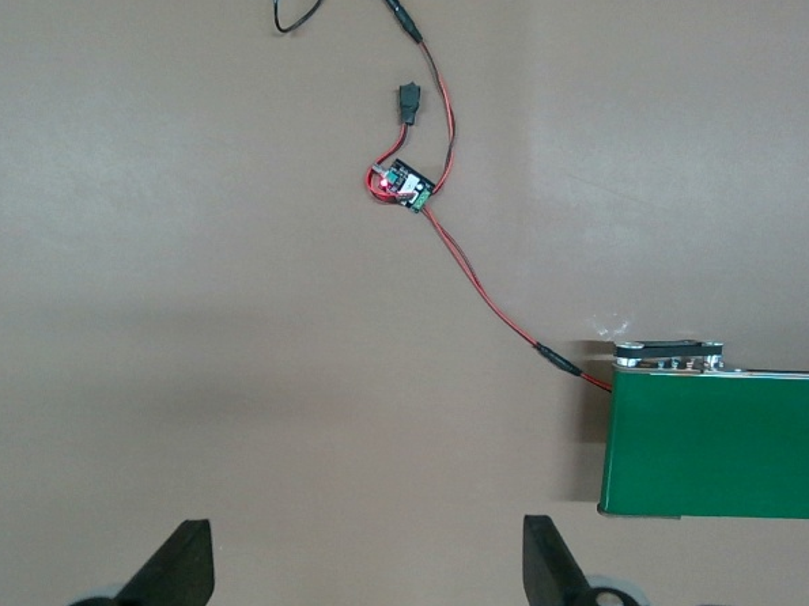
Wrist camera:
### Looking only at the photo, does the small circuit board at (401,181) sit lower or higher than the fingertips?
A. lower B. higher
B

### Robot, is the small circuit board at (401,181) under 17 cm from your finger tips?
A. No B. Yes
A

